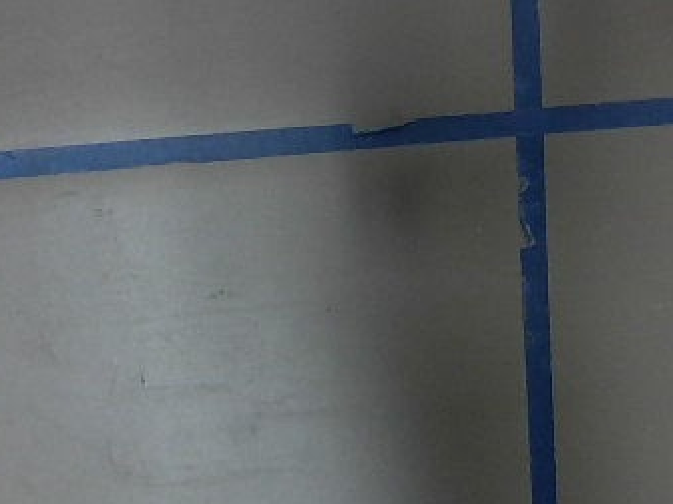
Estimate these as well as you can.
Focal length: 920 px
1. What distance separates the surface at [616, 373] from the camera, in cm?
35cm
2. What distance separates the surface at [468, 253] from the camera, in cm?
34cm
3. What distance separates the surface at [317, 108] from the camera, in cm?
33cm
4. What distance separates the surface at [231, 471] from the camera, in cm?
36cm
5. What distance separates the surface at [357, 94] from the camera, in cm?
33cm
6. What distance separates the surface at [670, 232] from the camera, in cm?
34cm
